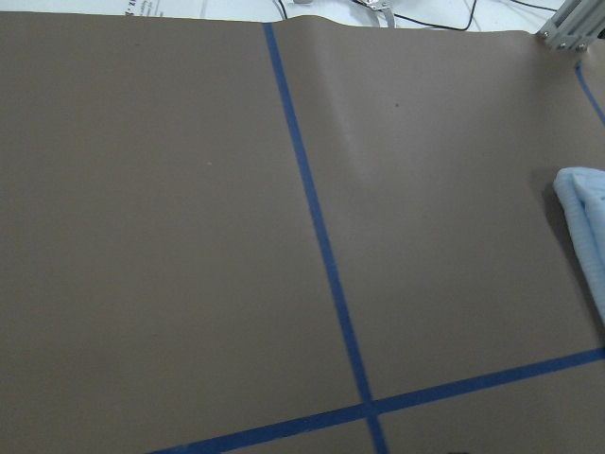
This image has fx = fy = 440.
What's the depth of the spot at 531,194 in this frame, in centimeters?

45.2

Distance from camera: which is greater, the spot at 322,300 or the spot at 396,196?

spot at 396,196

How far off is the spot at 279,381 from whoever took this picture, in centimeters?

31.7

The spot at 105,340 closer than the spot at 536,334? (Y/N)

Y

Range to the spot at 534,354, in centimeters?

37.1

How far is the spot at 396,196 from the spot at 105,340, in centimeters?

27.2

